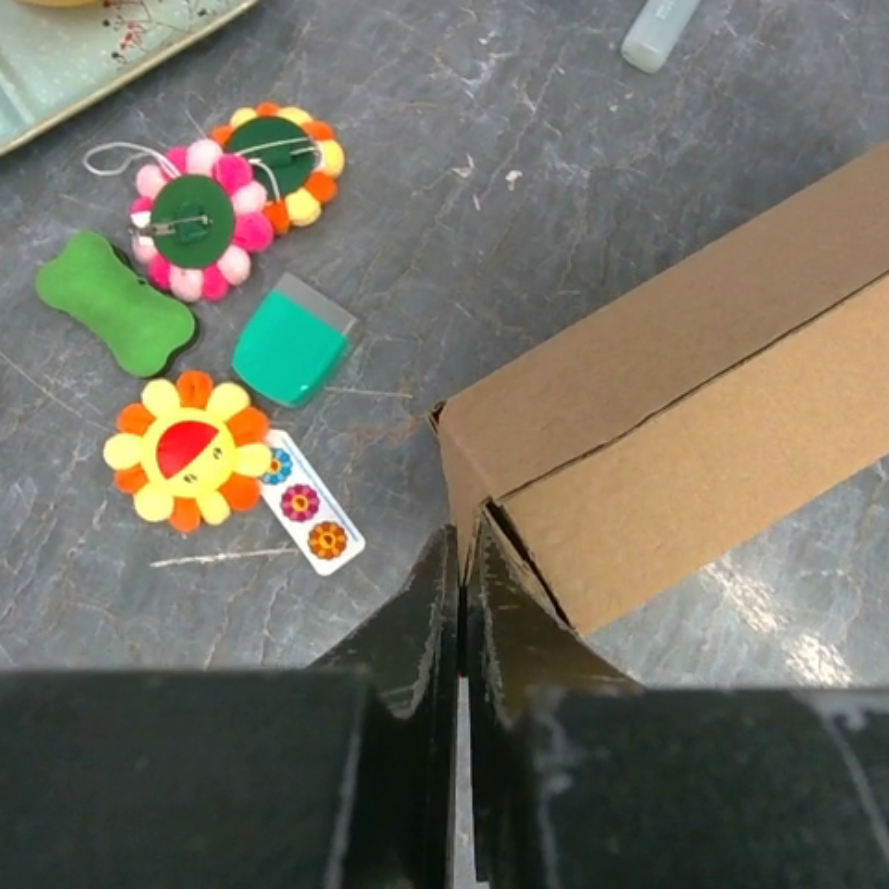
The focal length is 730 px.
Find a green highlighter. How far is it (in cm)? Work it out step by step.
Position in the image: (297, 341)
Edges: (259, 393), (325, 299)
Size in the image = √((325 - 259)² + (393 - 299)²) = 115 px
Actual size ≈ 5.2 cm
Distance from the camera = focal length · actual size / size in the image = 730 · 5.2 / 115 = 33.0 cm
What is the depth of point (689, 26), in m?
0.376
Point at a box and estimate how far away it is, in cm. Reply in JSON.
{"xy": [678, 421], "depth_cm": 14.5}
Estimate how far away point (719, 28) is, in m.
0.377
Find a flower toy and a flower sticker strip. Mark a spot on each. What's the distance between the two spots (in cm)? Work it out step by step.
Flower toy: at (189, 452), depth ≈ 31.8 cm
Flower sticker strip: at (297, 495), depth ≈ 33.6 cm
Gap across the image ≈ 4.7 cm
Depth gap = 33.6 - 31.8 = 1.8 cm
Distance = √(gap across the image² + depth gap²) = √(4.7² + 1.8²) = 5.0 cm
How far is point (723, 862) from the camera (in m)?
0.029
